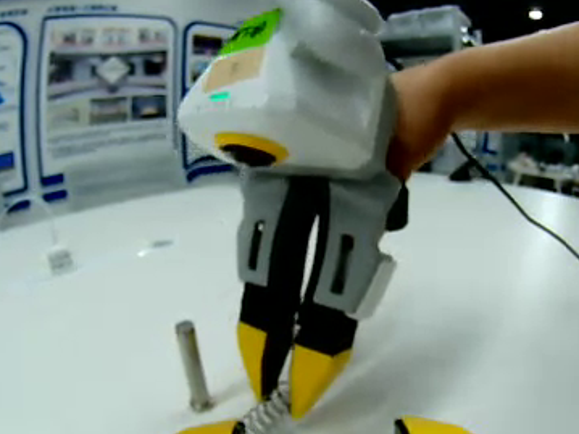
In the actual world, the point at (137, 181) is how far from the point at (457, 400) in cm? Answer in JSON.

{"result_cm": 112.8}

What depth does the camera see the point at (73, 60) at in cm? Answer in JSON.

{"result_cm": 161.0}

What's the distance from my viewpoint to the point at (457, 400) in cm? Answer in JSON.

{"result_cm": 17.2}

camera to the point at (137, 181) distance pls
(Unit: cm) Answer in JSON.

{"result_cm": 108.3}

